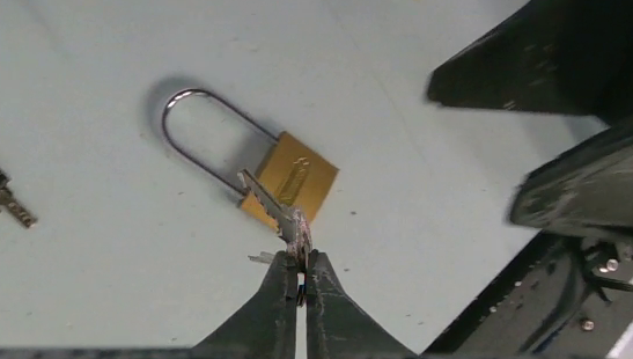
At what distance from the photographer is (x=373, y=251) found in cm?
34.8

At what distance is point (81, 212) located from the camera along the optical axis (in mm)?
274

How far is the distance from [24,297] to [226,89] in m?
0.16

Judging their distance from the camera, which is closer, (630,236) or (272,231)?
(630,236)

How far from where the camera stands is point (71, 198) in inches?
10.70

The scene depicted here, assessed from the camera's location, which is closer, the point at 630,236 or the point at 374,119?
the point at 630,236

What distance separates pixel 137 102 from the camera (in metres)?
0.29

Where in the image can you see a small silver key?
[285,222]

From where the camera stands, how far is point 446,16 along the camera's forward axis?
0.39m

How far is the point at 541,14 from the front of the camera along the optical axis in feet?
0.59

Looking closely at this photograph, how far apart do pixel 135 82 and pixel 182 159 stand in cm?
5.1

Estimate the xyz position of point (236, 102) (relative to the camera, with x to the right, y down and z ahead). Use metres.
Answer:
(-0.050, -0.048, 0.314)

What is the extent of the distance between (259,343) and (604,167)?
0.10 m

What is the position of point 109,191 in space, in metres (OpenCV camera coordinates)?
(-0.118, 0.007, 0.280)

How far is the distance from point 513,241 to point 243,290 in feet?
0.74

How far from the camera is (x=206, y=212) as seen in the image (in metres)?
0.30

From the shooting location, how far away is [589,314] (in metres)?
0.42

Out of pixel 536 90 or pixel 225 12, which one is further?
pixel 225 12

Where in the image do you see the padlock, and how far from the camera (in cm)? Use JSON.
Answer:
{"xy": [293, 178], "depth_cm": 31.0}
